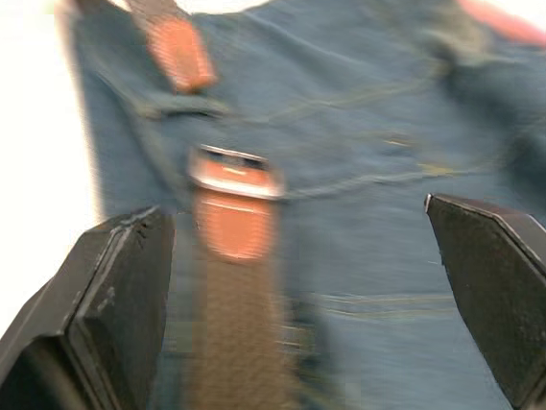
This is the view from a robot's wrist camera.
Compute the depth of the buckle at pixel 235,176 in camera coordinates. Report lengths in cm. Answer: 20.0 centimeters.
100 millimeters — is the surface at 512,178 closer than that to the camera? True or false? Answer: False.
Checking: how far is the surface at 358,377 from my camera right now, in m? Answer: 0.156 meters.
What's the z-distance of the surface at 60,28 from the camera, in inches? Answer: 12.1 inches.
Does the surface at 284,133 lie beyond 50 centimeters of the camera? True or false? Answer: False.
